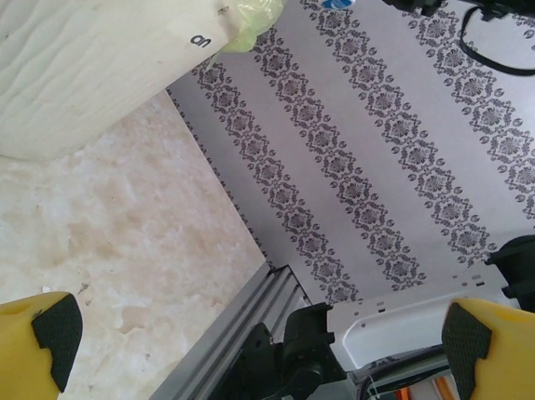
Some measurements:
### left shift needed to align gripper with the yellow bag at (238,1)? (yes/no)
yes

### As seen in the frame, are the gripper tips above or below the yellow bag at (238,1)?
The gripper tips appear below the yellow bag at (238,1) in the frame.

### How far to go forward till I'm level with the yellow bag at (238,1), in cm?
That'd be 23.5 centimetres.

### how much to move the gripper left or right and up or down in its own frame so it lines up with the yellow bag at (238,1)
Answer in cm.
Move the gripper 1.8 centimetres to the left and 7.2 centimetres up.

